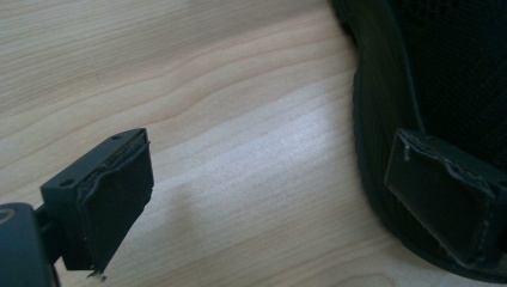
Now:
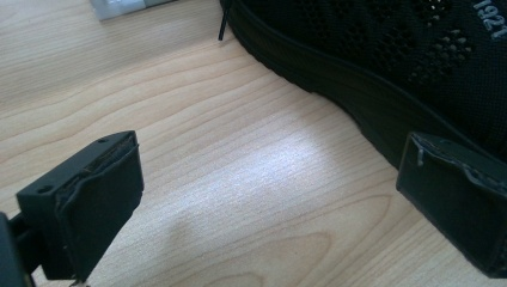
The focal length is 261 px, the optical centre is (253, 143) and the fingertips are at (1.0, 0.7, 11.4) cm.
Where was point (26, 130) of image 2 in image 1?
[131, 107]
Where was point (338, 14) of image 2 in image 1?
out of view
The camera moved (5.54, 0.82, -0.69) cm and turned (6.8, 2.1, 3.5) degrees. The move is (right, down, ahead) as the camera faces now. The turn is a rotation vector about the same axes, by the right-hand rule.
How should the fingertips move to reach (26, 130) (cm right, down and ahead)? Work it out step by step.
Match in image 1: (131, 107)
Lens distortion: small
Corrected for the turn = (131, 107) rotated by (-6.8, -2.1, -3.5) degrees = (119, 146)
Shift in x = 119 - 26 = 93 px
Pixels from centre = 119 - 253 = -134 px
Depth = (focal length * move right - pixels from centre * move ahead) / shift = (261 * 5.54 - (-134) * (-0.69)) / 93 = (1445.94 - 92.46) / 93 = 1353.48 / 93 = 14.6 cm
Right of the camera ~ -12.9 cm
Down from the camera ~ -0.7 cm
Offset = (right, down, depth) - fingertips = (-12.9, -0.7, 14.6) - (1.0, 0.7, 11.4) = (-13.9, -1.4, 3.2) cm
Between the fingers? no
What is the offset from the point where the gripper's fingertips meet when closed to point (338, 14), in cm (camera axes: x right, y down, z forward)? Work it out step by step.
Match in image 1: out of view, so can't triangulate
Depth ~ 12.7 cm
Right of the camera = (x - centre x) * depth / focal length = (338 - 253) * 12.7 / 261 = 4.1 cm
Down from the camera = (y - centre y) * depth / focal length = (14 - 143) * 12.7 / 261 = -6.3 cm
Offset = (right, down, depth) - fingertips = (4.1, -6.3, 12.7) - (1.0, 0.7, 11.4) = (3.1, -7.0, 1.3) cm
Between the fingers? no
